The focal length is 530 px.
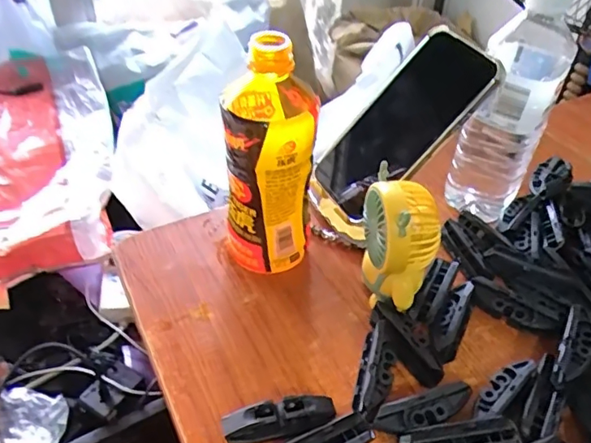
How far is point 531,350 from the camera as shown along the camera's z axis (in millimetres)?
399

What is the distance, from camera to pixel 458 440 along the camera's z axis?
1.075ft

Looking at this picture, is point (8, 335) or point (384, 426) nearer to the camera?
point (384, 426)

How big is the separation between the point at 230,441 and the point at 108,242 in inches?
19.60

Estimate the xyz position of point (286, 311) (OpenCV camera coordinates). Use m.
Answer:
(-0.007, 0.071, 0.416)

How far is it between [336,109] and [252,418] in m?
0.467

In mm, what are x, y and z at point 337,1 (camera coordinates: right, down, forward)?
(130, -687, 1638)

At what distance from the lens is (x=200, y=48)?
0.857 meters

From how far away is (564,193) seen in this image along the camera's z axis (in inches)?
19.84

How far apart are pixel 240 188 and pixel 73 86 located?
701mm

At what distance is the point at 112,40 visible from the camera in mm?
1036

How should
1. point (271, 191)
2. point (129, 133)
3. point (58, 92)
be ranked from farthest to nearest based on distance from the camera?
point (58, 92) → point (129, 133) → point (271, 191)

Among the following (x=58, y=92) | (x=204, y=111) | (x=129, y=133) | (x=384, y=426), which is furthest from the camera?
(x=58, y=92)

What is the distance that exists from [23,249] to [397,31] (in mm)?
597

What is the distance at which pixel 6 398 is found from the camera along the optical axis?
2.197 feet

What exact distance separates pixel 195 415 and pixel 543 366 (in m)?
0.243

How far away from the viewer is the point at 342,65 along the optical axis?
4.094ft

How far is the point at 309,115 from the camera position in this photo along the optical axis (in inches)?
14.05

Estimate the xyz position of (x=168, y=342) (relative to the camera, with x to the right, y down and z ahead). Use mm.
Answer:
(-96, 92, 397)

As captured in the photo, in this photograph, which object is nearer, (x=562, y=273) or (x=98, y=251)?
(x=562, y=273)

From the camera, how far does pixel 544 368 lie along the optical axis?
36.6cm

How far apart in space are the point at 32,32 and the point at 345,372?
870 mm

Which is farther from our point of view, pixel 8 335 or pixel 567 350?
pixel 8 335
